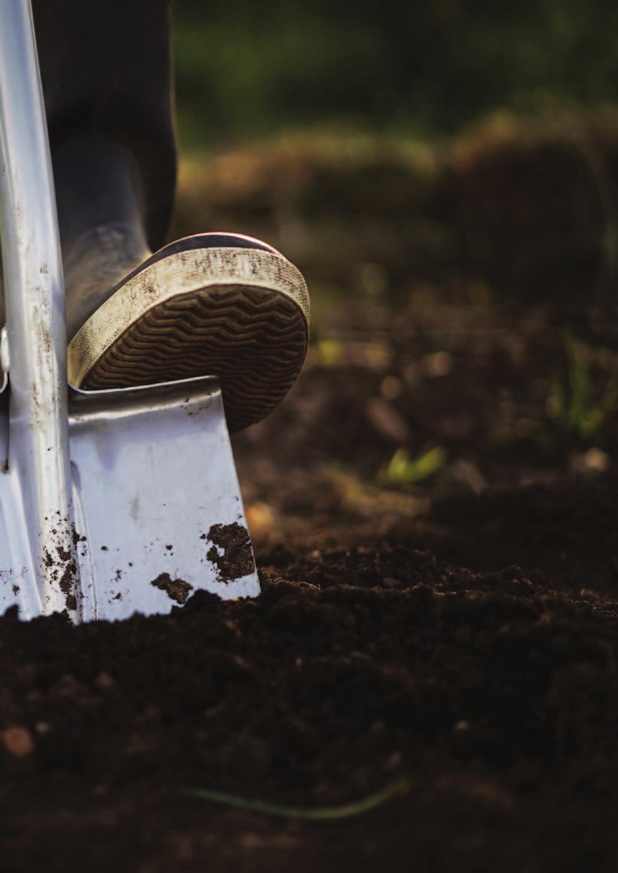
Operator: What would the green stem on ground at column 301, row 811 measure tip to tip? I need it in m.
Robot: around 0.080 meters
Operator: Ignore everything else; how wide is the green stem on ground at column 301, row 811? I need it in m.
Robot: around 0.004 meters
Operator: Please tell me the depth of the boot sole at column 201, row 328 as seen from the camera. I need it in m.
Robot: around 0.626 meters
